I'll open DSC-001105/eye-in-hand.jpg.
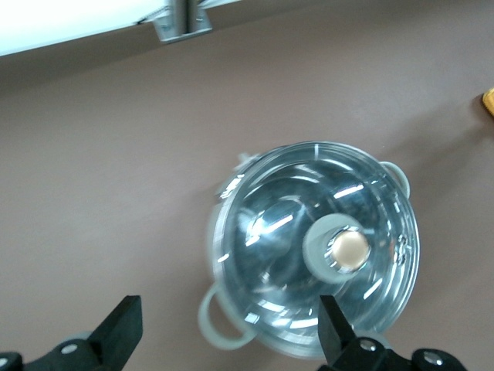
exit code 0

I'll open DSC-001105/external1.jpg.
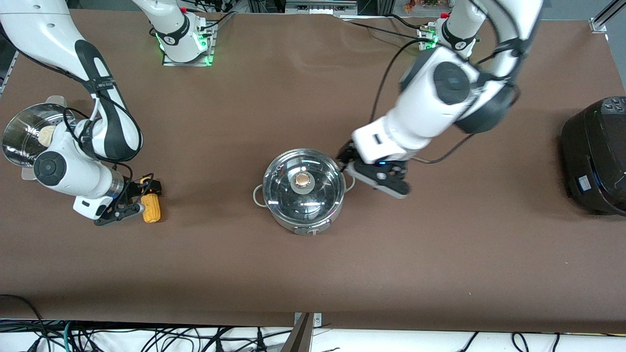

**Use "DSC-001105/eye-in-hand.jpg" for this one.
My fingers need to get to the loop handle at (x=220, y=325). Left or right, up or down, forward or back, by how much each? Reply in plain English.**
Go 3 centimeters left, 16 centimeters down and 26 centimeters forward.

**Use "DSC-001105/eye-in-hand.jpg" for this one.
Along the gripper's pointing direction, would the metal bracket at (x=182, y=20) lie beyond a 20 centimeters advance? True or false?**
True.

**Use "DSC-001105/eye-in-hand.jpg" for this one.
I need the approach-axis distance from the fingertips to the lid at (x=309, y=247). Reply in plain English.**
About 14 centimeters.

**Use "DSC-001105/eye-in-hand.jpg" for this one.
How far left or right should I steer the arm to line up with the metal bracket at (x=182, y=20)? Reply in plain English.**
9 centimeters left or so.

